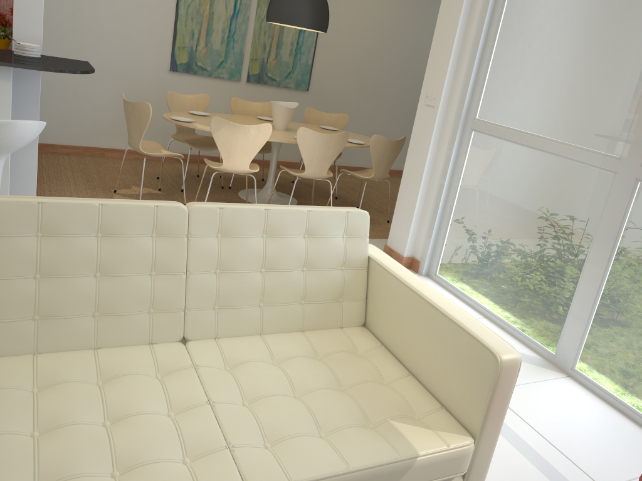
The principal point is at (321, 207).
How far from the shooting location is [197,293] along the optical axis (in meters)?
2.03

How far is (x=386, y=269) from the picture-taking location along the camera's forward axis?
2265 mm

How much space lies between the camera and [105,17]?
573 cm

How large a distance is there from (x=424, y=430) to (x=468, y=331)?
349mm

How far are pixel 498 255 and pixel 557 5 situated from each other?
161 centimetres

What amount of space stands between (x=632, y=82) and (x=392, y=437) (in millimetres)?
2340

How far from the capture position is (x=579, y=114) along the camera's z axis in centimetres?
323

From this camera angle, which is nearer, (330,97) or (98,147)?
(98,147)

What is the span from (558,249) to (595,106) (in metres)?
0.85

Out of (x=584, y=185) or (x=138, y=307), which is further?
(x=584, y=185)

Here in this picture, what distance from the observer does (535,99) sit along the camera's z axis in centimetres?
351

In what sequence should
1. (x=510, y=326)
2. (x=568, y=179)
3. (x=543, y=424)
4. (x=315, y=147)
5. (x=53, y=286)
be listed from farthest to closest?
(x=315, y=147)
(x=510, y=326)
(x=568, y=179)
(x=543, y=424)
(x=53, y=286)

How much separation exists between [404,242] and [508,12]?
1836 millimetres

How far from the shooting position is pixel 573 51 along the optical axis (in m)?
3.28

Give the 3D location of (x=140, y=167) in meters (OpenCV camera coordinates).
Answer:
(-1.95, -0.44, 6.00)

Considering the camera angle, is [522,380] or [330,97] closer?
[522,380]

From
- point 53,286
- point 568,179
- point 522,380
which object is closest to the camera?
point 53,286

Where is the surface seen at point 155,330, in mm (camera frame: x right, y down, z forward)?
(-586, 435, 1969)

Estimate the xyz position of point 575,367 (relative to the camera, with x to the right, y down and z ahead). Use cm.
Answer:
(147, 93, 321)

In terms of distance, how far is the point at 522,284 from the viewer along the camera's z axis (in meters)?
3.56

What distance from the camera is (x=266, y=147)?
19.6 ft

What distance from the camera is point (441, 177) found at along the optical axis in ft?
13.7

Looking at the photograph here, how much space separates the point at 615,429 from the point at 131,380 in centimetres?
237
